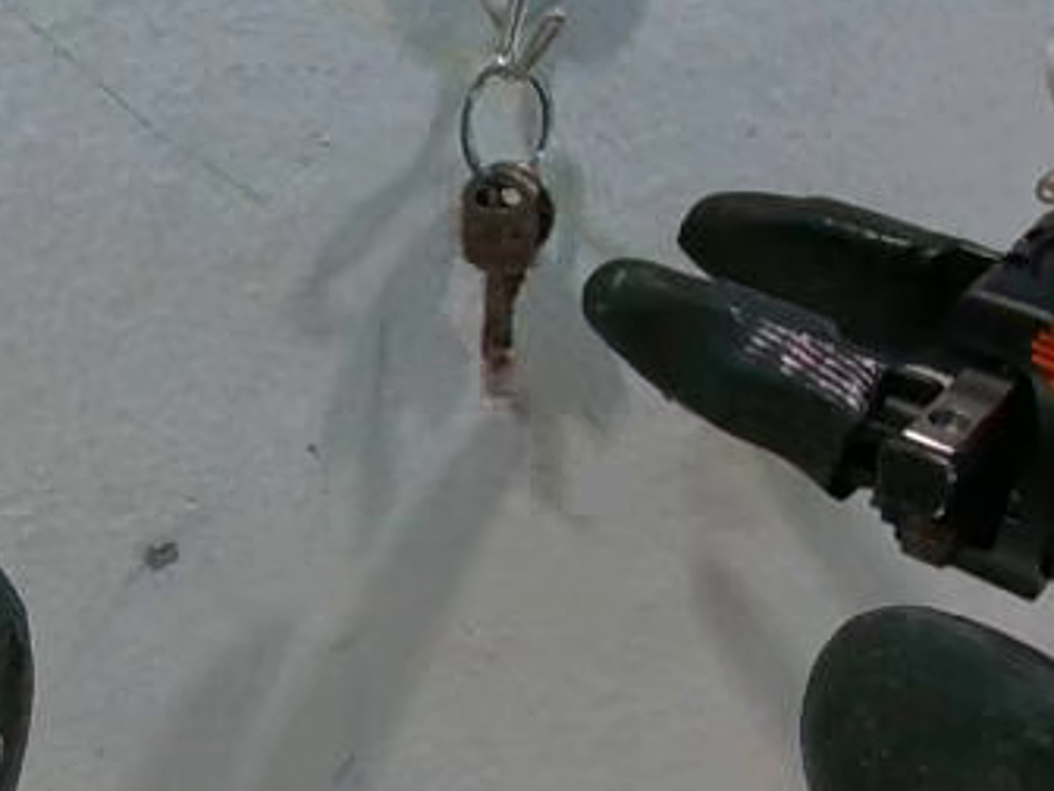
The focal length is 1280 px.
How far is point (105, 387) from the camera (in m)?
0.264
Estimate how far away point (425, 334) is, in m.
0.283
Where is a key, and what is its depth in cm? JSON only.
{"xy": [506, 205], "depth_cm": 27.2}
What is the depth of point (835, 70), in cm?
29.1
